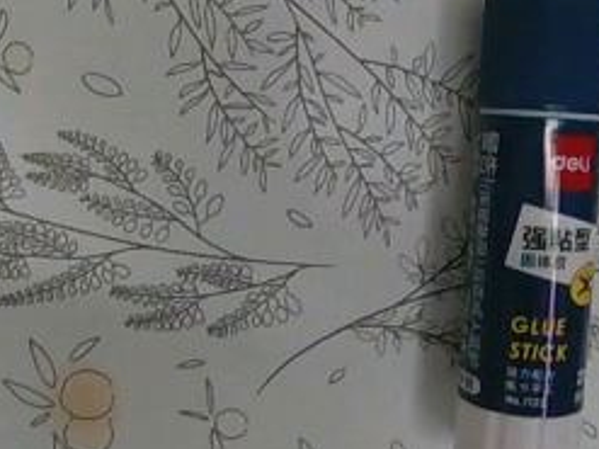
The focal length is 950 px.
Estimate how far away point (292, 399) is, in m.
0.195
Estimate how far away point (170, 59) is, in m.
0.187
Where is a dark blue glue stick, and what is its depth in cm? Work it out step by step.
Pixel: (544, 93)
Edges: (471, 228), (595, 237)
Apparent size = √((595 − 471)² + (237 − 228)²) = 124 px
True size ≈ 2.3 cm
Distance = focal length × true size ÷ apparent size = 950 × 2.3 ÷ 124 = 17.6 cm
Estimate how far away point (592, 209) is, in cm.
18.0
